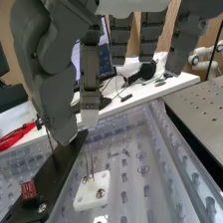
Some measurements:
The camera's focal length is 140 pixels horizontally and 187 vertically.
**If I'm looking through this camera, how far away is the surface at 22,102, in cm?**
128 centimeters.

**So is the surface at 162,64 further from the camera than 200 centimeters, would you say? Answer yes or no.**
no

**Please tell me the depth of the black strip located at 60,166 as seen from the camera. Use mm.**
Its depth is about 233 millimeters.

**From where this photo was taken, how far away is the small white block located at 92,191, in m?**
That's 0.16 meters.

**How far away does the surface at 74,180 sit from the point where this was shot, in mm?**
About 201 millimeters.

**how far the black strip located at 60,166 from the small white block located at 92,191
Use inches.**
About 4 inches.

